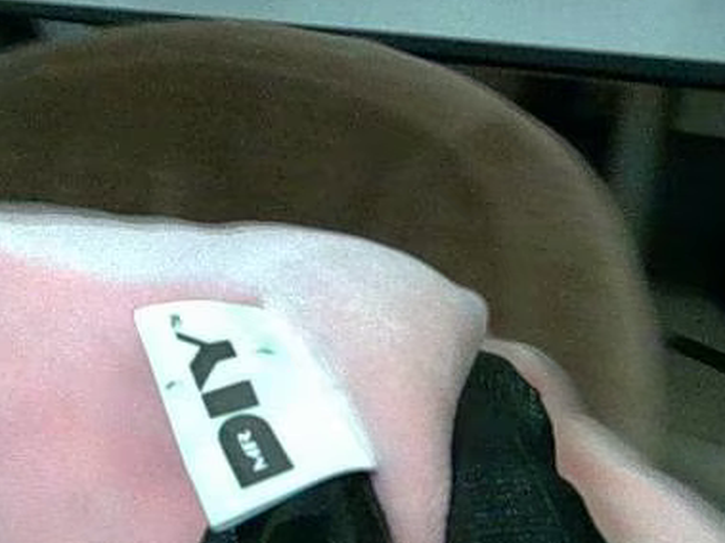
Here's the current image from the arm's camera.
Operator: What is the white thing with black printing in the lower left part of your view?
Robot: It is a tag reading "MR DIY", attached to the soft pink item.
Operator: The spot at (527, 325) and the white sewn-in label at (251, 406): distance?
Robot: Roughly 0.413 metres.
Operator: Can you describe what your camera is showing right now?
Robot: A soft pink and whitish item fills the lower left, with a white tag printed in black attached to it and black gripper parts at the bottom edge. Behind it is a large, rounded brown shape that looks blurry. A pale surface with a dark edge runs along the top, and the right side of the background is dark.
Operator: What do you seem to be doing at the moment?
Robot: I seem to be gripping or handling a soft pink item, though the photo doesn't show where it is meant to go.
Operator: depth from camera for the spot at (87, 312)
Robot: Roughly 0.105 metres.
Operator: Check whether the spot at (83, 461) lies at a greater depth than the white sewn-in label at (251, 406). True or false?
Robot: True.
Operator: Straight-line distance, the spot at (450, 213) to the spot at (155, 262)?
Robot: Roughly 0.447 metres.
